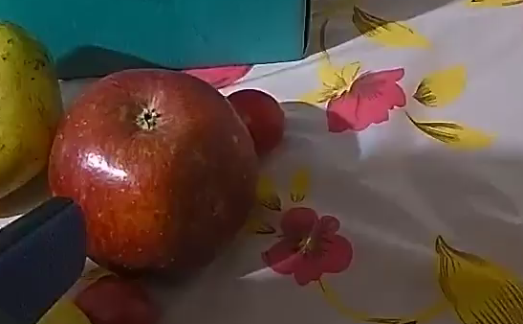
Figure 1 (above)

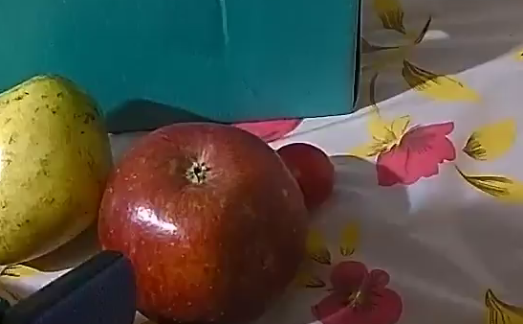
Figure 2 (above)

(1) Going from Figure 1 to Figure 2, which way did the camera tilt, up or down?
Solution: up
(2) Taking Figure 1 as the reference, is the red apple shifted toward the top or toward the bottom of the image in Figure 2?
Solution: toward the bottom
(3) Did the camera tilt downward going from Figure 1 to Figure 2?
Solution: no
